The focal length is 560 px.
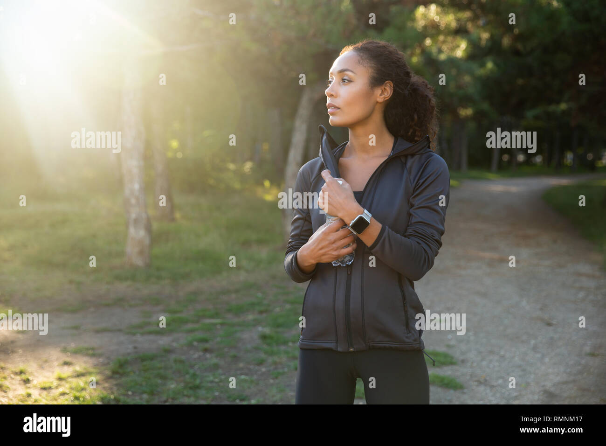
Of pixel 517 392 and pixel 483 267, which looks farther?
pixel 483 267

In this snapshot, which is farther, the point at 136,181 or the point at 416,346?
the point at 136,181

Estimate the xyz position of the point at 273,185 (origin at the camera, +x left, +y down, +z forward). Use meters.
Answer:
(1.41, -1.76, 26.88)

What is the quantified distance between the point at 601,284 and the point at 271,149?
2582 centimetres

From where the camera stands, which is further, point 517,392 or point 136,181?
point 136,181

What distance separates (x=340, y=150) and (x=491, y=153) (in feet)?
187

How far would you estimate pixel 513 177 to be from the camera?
45.2 m

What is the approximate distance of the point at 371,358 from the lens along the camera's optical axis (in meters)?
2.26

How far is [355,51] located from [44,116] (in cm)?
2640

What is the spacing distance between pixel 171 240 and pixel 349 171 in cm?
1259

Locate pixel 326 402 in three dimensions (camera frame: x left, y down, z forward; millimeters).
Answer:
(-94, 727, 2291)

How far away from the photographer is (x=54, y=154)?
1011 inches

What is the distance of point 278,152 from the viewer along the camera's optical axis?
29.1 m

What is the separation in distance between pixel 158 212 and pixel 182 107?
22.2 ft

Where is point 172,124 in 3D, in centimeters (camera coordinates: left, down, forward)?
(565, -424, 2439)

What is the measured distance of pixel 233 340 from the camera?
24.6 feet

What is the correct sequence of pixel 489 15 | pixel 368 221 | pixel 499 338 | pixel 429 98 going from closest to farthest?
pixel 368 221, pixel 429 98, pixel 499 338, pixel 489 15

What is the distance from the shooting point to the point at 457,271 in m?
12.9

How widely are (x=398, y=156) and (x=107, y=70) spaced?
1212cm

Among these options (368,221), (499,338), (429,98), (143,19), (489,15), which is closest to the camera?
(368,221)

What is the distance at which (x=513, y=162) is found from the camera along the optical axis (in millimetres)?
51906

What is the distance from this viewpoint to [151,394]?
5578mm

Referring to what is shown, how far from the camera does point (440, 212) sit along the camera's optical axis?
2.27 m
